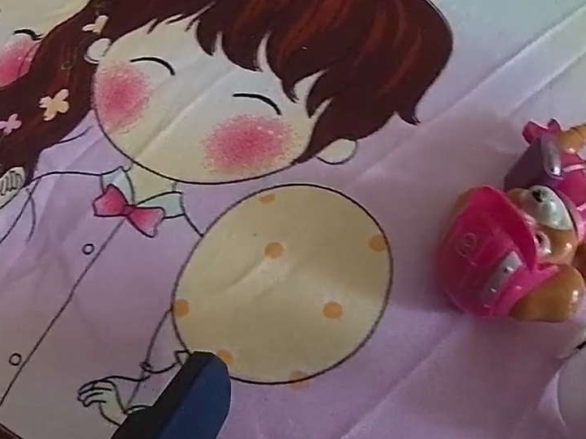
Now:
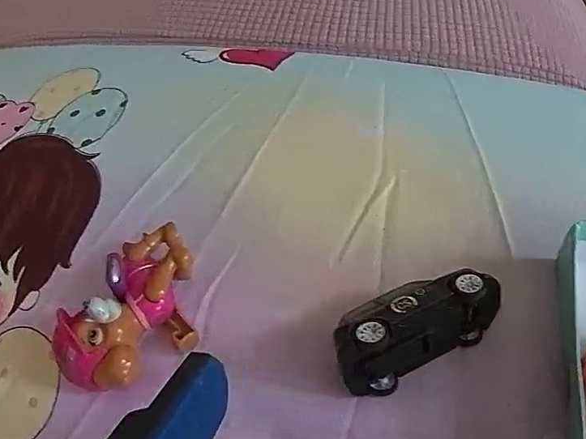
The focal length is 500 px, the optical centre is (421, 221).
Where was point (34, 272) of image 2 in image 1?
[348, 113]
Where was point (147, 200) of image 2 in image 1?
[523, 78]
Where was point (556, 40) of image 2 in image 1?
out of view
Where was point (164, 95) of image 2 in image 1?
out of view
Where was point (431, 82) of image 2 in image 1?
out of view
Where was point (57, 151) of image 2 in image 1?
out of view
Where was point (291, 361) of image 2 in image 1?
out of view
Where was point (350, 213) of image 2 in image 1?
out of view
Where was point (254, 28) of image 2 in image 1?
out of view
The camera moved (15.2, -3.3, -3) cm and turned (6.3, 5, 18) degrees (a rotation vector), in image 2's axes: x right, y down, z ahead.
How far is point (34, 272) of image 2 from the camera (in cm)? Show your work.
In image 1: (348, 113)
Lens distortion: too large to triangulate
Estimated depth ~ 19.9 cm
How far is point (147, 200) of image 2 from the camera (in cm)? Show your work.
In image 1: (523, 78)
Lens distortion: too large to triangulate
Estimated depth ~ 23.5 cm
